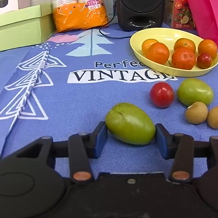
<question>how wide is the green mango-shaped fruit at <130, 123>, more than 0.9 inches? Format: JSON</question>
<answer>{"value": true}</answer>
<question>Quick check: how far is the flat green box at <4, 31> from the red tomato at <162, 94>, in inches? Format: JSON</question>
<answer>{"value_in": 14.9}</answer>
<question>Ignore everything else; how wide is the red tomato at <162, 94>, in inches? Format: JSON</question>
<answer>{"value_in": 1.2}</answer>
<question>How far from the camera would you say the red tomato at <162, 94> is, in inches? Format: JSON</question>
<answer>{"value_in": 7.7}</answer>
